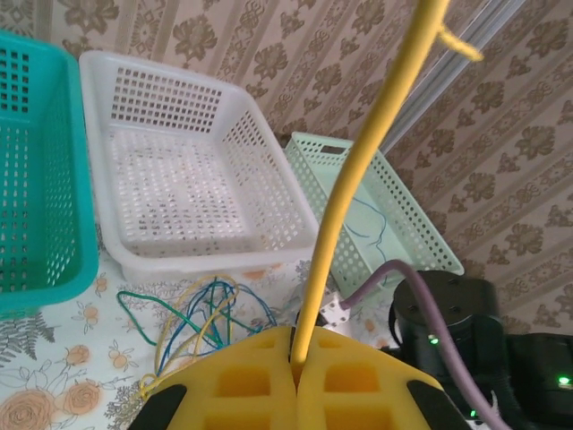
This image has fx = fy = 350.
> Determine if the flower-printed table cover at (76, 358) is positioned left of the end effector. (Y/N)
Y
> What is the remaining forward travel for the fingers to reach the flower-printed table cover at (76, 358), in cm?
16.8 centimetres
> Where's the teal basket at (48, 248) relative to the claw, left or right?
left
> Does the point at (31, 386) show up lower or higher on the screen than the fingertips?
lower
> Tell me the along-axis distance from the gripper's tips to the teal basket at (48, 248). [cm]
23.9 centimetres
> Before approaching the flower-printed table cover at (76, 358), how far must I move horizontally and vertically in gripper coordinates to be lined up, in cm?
20.7 centimetres to the left; 19.6 centimetres down
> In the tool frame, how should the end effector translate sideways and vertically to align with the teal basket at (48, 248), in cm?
25.4 centimetres to the left; 11.6 centimetres down
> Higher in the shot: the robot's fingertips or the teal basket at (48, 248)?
the teal basket at (48, 248)
